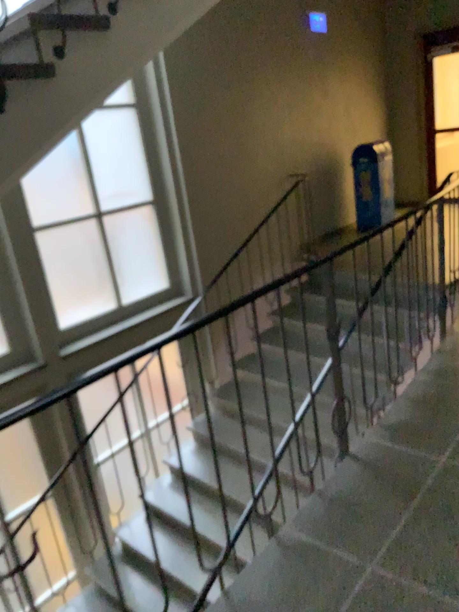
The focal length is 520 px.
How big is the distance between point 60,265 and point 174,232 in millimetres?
1199

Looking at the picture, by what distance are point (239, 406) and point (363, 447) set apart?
3.65ft

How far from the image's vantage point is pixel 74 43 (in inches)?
77.1

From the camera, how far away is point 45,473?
4246mm

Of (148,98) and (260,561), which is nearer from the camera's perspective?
(260,561)

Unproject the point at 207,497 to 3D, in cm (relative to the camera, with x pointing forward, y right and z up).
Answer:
(407, -16, -156)

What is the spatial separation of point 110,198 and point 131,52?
2.41 metres

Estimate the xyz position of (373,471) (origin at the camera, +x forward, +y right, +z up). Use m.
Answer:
(2.18, 0.61, -0.72)

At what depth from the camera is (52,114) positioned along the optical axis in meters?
1.94

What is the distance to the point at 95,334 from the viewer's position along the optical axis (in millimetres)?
4375

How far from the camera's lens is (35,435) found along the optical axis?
4125 millimetres

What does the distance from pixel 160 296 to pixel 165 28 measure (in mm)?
2960

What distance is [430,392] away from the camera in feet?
8.85

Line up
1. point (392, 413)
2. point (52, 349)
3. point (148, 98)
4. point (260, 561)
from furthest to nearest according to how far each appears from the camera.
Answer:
point (148, 98)
point (52, 349)
point (392, 413)
point (260, 561)

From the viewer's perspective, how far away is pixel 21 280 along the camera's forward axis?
382 centimetres

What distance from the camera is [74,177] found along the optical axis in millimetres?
4191

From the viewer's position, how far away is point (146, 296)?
487cm

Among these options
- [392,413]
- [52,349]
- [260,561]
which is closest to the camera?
[260,561]

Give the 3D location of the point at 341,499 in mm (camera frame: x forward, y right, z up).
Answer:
(2037, 448, -791)

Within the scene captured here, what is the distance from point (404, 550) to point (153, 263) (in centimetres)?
367

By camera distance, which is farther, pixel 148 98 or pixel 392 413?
pixel 148 98

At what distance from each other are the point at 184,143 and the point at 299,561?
3978 millimetres
